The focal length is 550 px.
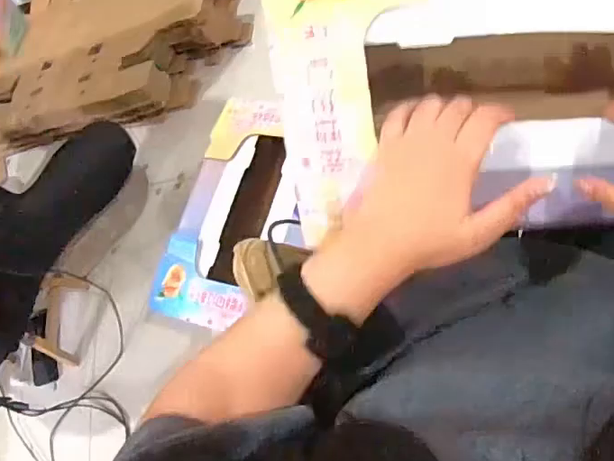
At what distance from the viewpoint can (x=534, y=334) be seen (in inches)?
14.64

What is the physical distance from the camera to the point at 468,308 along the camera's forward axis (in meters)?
0.435

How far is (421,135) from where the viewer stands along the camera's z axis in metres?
0.369

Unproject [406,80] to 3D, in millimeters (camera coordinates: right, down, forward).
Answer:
(82, -131, 460)

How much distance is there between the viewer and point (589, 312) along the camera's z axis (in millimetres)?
381

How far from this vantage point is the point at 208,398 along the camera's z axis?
36.2 centimetres

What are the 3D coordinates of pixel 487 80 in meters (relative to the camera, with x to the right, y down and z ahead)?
(0.148, -0.130, 0.438)

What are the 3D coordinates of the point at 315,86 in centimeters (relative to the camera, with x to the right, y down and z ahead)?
(0.4, -10.4, 39.1)

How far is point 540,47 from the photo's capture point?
42.2 centimetres

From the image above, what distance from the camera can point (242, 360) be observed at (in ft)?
1.183

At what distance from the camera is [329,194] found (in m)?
0.421

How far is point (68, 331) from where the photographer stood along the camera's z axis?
1.096 m

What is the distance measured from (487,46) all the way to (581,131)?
111 mm
